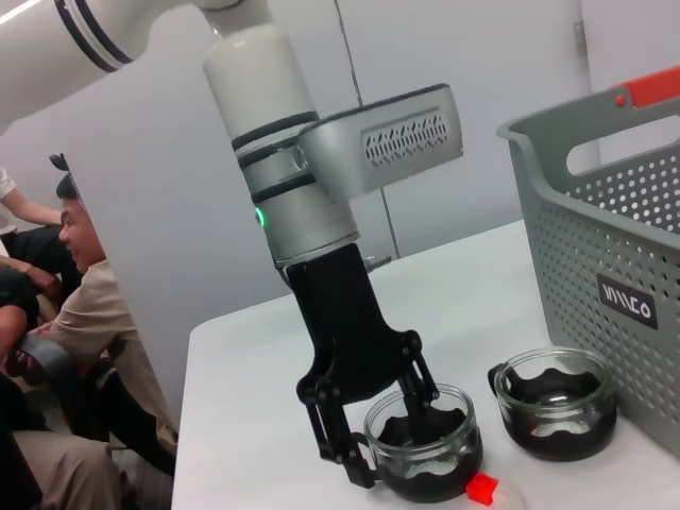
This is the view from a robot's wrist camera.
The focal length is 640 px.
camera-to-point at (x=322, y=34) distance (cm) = 82.5
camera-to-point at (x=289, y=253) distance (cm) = 40.8
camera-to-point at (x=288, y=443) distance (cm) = 53.3
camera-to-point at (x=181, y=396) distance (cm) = 96.0
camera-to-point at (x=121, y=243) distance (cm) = 88.4
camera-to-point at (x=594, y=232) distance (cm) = 41.0
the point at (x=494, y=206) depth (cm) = 92.0
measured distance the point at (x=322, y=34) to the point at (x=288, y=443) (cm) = 52.7
